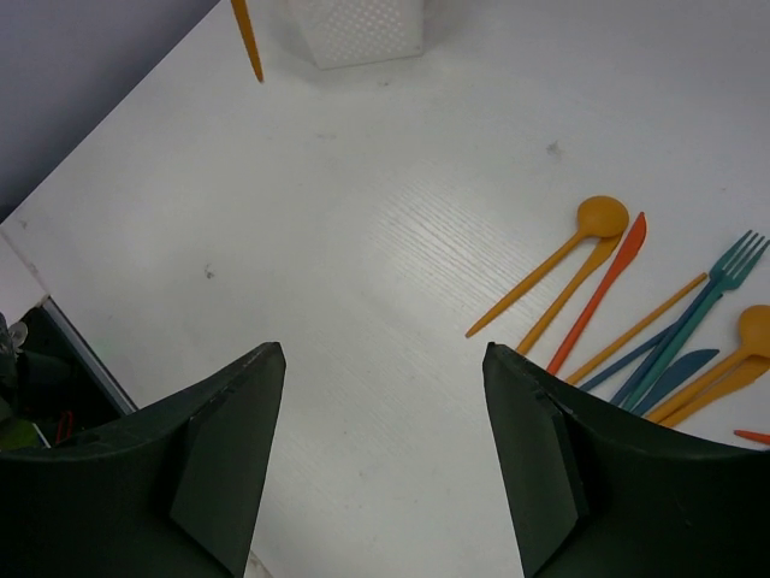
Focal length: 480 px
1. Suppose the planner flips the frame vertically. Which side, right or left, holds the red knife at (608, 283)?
right
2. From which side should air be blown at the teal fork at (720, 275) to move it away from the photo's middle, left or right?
left
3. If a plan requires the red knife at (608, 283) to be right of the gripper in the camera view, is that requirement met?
yes
